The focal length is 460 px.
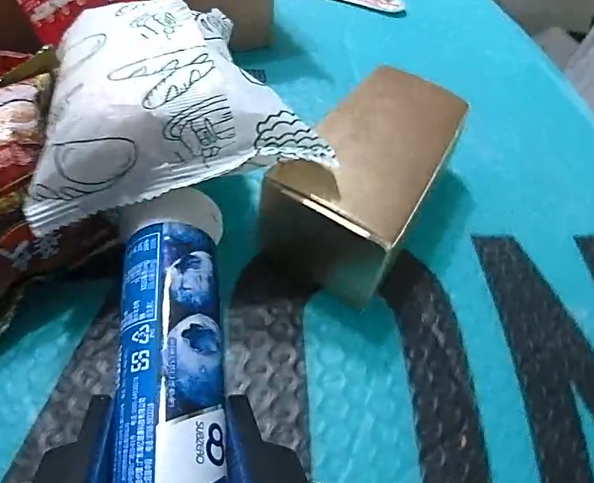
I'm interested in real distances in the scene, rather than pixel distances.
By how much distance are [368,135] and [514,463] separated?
118 mm

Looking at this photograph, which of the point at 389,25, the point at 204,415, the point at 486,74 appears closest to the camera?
the point at 204,415

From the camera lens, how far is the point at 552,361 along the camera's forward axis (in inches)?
5.94

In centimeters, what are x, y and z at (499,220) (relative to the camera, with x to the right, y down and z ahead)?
(9.3, -1.1, 19.4)

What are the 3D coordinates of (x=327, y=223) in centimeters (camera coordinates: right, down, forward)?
(0.9, -0.5, 13.6)

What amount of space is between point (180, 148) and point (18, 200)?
0.052m

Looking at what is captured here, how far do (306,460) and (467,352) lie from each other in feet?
0.223

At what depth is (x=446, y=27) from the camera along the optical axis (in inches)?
12.56

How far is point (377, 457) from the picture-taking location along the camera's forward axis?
0.405ft

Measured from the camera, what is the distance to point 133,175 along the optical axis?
0.120 m

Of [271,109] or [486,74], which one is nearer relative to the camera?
[271,109]

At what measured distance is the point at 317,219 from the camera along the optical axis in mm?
136

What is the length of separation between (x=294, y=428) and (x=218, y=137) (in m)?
0.085

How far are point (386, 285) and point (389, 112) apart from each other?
0.063 meters

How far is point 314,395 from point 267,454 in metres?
0.046

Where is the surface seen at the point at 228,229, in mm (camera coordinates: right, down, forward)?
(-25, -4, 171)

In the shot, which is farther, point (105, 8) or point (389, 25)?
point (389, 25)

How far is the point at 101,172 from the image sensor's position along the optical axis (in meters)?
0.116

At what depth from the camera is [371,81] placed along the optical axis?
180 millimetres

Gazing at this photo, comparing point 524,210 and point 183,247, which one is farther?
point 524,210

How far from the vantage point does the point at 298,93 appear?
0.788ft

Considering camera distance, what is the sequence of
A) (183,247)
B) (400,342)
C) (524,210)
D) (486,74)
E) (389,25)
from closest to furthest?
1. (183,247)
2. (400,342)
3. (524,210)
4. (486,74)
5. (389,25)

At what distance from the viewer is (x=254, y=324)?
5.79 inches
